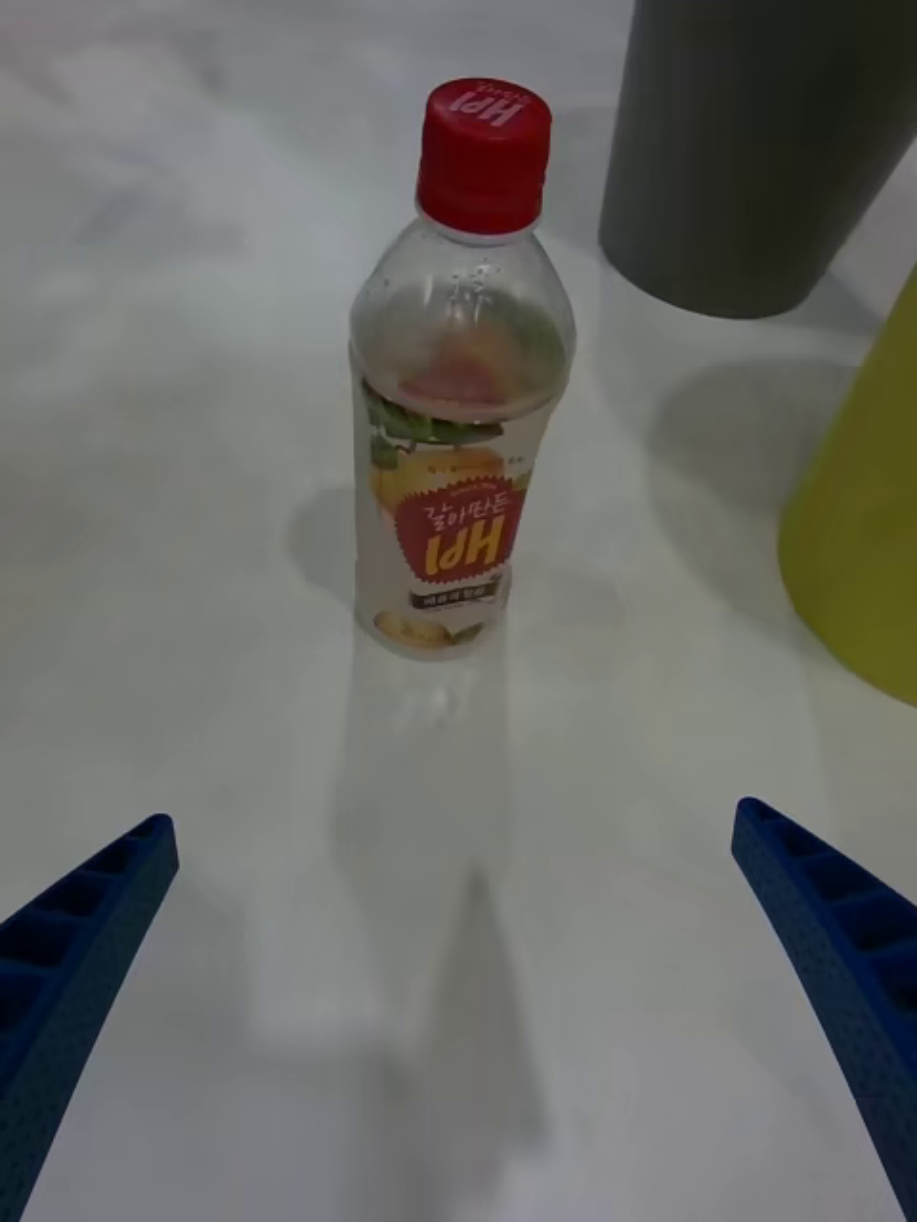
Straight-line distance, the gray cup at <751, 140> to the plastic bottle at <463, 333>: twelve inches.
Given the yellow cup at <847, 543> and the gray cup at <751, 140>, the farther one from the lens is the gray cup.
